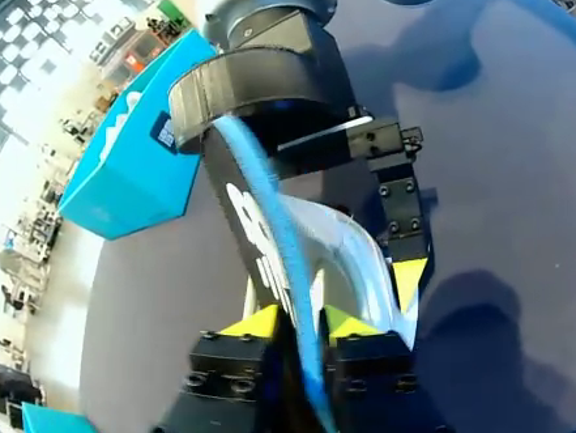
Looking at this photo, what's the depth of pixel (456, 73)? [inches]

9.0in

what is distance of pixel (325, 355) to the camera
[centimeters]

8.6cm

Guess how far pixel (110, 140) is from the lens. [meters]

0.471m

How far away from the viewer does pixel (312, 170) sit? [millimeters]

160mm

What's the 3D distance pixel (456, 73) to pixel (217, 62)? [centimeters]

26.7cm

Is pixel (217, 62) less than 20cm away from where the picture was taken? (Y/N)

Y

